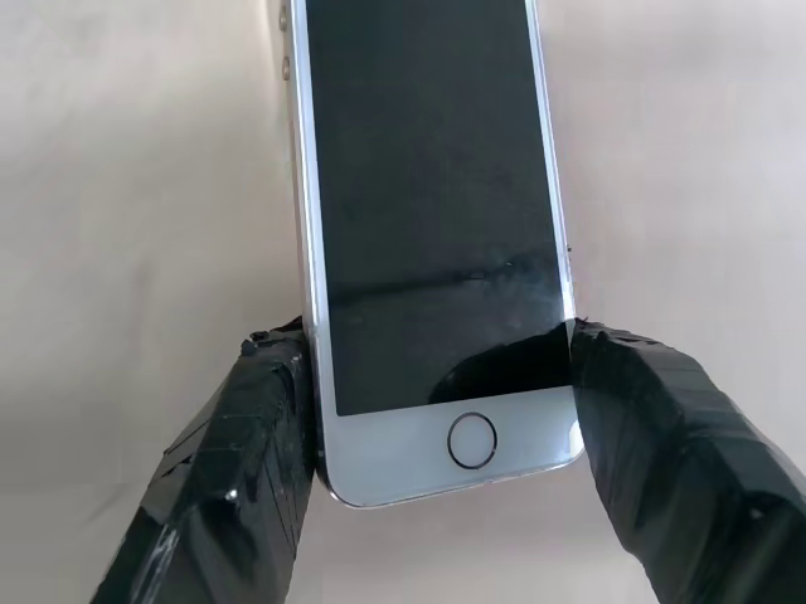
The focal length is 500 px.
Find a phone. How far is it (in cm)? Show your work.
Location: (435, 252)
Edges: (302, 255), (564, 236)
Span in pixels = √((564 − 302)² + (255 − 236)²) = 263 px
Real span ≈ 5.2 cm
Distance = focal length × real span ÷ span in pixels = 500 × 5.2 ÷ 263 = 9.9 cm
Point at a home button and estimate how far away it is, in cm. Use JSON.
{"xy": [471, 434], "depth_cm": 9.0}
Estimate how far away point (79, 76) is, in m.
0.12
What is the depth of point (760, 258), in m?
0.12
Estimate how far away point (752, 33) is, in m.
0.13
